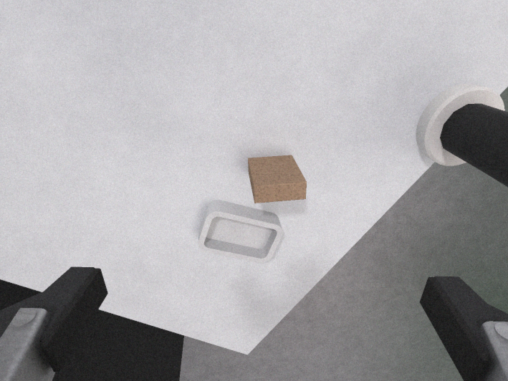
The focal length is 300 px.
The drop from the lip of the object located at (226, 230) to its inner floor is 1.9 cm.
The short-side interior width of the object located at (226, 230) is 4.7 cm.
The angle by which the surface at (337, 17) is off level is 0°.
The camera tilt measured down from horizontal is 60°.
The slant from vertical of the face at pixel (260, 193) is 90°.
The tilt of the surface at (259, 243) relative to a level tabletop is 1°.
